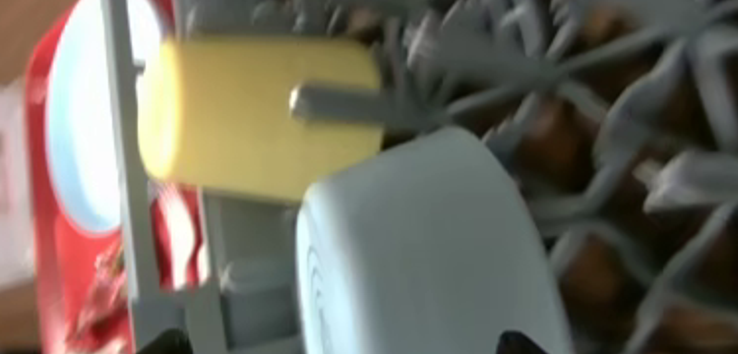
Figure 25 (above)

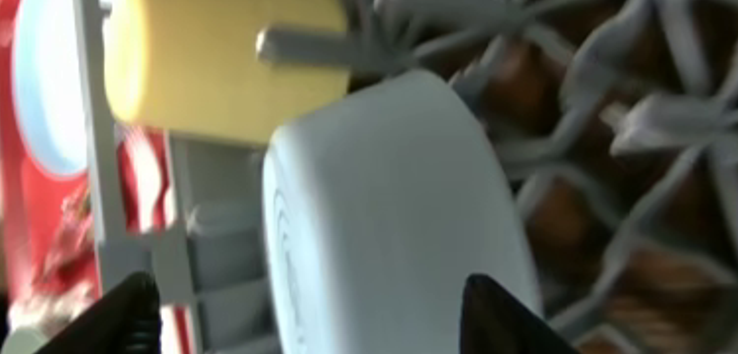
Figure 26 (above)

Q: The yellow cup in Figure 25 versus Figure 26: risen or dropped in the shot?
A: dropped
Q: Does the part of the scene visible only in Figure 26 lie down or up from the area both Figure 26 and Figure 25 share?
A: down
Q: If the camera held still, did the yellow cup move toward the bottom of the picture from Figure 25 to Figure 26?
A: no
